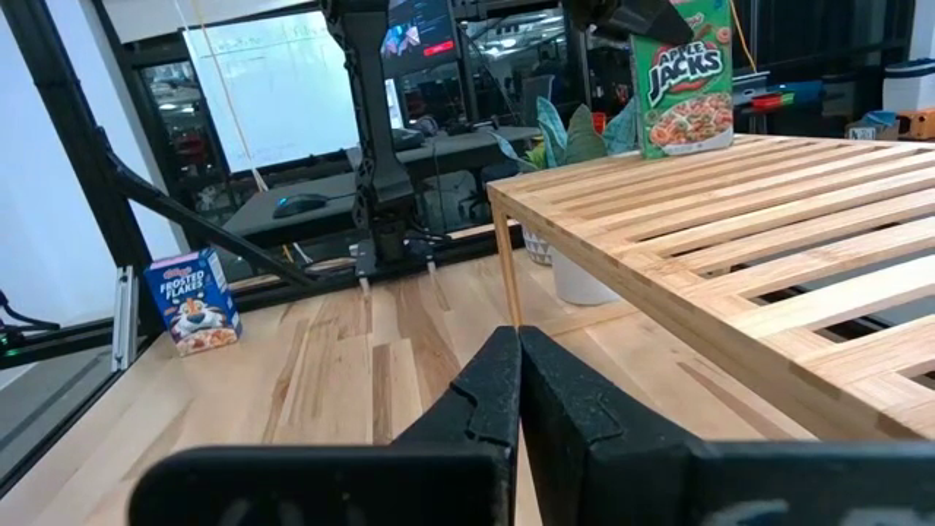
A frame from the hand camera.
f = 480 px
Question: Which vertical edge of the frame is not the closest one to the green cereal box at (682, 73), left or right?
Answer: Left

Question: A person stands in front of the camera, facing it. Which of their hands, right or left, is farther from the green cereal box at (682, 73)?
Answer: Right

